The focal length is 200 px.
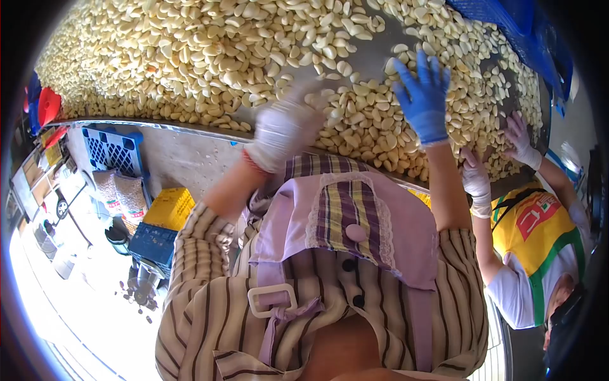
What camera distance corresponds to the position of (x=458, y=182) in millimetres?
276

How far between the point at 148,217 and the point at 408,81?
8.338ft

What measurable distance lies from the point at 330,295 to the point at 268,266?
0.192 feet

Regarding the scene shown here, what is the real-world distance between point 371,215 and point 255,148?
7.47 inches

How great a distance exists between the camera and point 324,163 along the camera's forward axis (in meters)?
0.333

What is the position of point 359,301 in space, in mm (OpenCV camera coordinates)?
(47, 92, 147)

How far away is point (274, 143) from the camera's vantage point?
27.8 cm

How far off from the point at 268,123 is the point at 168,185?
2260 mm

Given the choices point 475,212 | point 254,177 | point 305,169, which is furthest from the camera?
point 475,212

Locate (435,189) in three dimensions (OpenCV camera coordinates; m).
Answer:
(0.243, -0.011, 0.308)

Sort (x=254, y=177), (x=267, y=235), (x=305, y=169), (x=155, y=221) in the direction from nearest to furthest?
(x=267, y=235) < (x=254, y=177) < (x=305, y=169) < (x=155, y=221)

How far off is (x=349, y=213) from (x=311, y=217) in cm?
4.3

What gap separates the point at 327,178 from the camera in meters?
0.244

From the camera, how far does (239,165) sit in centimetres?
28.1

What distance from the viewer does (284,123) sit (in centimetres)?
26.1

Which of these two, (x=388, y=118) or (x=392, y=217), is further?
(x=388, y=118)

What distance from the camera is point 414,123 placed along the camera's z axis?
11.24 inches

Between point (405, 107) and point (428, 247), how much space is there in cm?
24.3

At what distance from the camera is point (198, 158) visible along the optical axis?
154.0 cm

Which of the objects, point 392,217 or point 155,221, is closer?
point 392,217

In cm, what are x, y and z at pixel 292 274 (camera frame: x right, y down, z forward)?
(-1.3, 7.4, 17.5)

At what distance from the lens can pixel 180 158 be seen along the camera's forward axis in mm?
1585

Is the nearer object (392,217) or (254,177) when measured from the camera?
(392,217)
